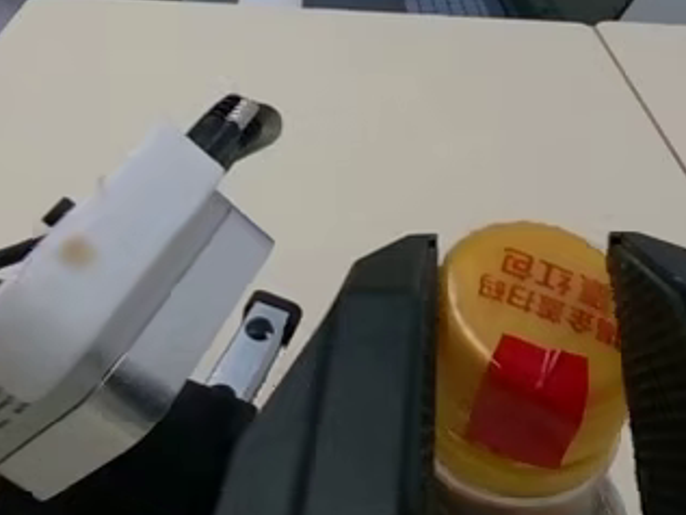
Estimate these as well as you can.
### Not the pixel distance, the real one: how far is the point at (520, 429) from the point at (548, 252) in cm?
about 2.0 cm

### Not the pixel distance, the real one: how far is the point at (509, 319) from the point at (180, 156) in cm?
about 6.1 cm

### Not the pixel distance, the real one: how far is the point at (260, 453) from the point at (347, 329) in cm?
about 1.3 cm

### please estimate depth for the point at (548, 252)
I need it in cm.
about 9.5 cm

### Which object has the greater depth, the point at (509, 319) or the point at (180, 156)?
the point at (180, 156)

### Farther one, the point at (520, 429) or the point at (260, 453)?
the point at (520, 429)

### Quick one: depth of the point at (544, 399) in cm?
about 8.7 cm

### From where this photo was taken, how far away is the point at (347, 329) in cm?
about 7.3 cm

